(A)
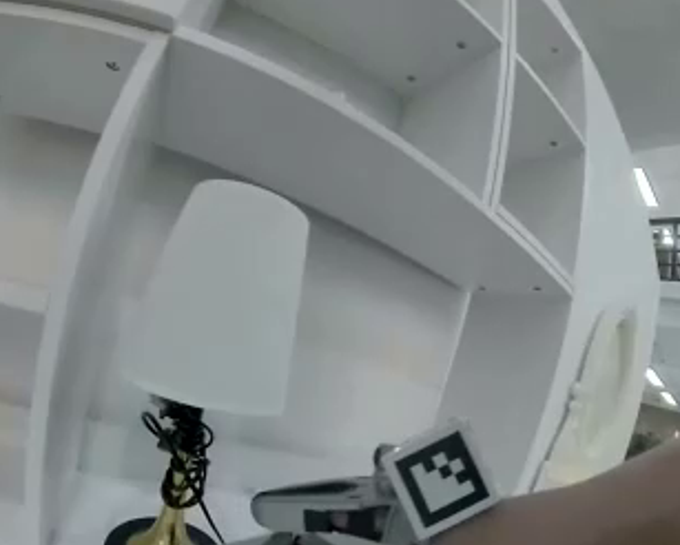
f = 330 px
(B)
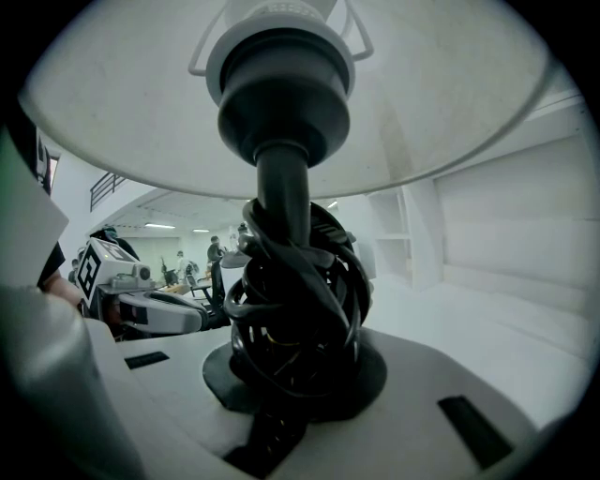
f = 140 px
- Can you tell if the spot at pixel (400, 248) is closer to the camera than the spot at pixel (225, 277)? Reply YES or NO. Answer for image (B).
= YES
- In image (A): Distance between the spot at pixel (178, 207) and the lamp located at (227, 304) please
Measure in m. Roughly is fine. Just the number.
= 0.33
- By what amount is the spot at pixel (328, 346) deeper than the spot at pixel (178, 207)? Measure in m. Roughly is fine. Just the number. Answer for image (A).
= 0.10
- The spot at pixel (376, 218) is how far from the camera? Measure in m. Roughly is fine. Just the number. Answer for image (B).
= 0.75
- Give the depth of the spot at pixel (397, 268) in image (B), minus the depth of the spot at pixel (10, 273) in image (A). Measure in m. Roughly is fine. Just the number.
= 0.42
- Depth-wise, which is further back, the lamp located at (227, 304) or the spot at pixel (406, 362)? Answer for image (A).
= spot at pixel (406, 362)
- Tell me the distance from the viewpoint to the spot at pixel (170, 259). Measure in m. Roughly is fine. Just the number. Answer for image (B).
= 3.25
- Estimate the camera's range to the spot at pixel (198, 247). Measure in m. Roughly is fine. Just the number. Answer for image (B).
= 3.34
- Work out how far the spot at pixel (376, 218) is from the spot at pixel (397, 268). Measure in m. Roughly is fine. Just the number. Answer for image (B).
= 0.34
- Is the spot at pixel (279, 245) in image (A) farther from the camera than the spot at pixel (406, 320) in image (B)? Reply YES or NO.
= NO
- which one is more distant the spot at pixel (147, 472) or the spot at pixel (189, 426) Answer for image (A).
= spot at pixel (147, 472)
